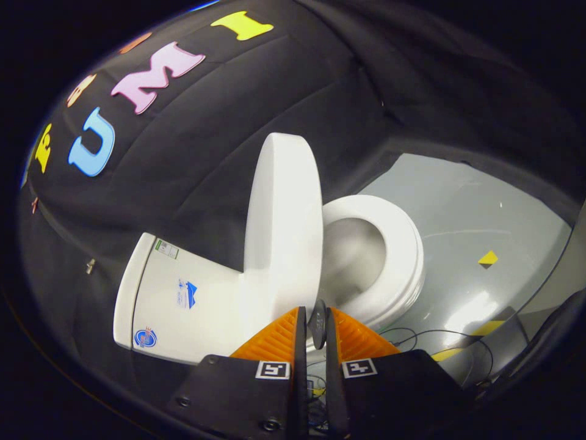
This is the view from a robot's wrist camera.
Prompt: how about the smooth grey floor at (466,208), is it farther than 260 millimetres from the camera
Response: yes

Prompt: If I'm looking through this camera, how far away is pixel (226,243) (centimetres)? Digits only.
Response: 107.0

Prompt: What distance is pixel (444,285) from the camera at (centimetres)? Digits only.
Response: 44.6

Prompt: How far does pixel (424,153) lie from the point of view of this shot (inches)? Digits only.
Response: 34.8

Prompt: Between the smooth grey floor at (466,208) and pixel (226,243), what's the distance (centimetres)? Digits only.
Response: 121.8

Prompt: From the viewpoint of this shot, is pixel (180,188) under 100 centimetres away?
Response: yes

